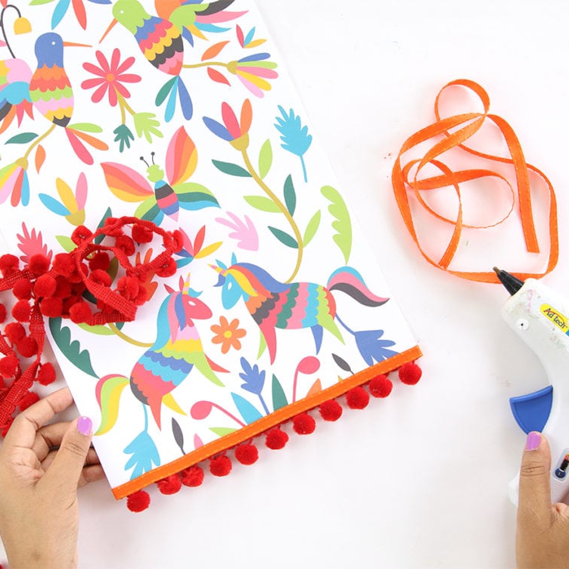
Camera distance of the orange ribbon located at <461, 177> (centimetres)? 76.7 cm
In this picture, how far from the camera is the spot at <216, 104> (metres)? 0.760 m
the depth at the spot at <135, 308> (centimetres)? 72.6 cm
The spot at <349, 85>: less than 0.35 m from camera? no
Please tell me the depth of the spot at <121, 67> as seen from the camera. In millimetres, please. 758 mm
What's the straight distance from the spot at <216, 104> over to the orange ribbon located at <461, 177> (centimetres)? 20.5 cm
